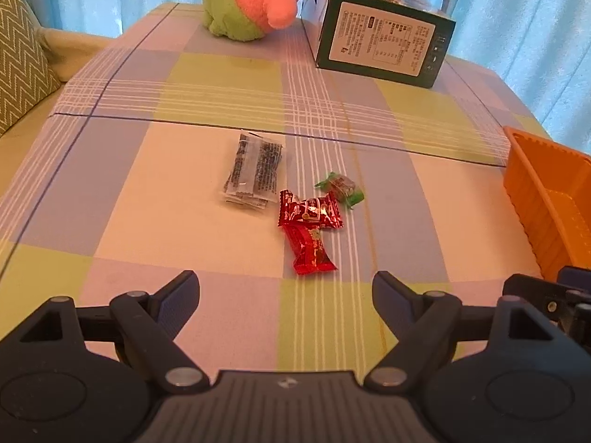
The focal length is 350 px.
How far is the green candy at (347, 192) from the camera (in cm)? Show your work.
Physical size ≈ 4.0 cm
Opposite edges: (325, 178), (361, 201)
Apparent size = √((361 - 325)² + (201 - 178)²) = 43 px
Depth = focal length · physical size / apparent size = 350 · 4.0 / 43 = 32.6 cm
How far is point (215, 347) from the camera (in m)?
0.210
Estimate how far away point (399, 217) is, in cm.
31.9
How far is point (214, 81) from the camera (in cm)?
42.5
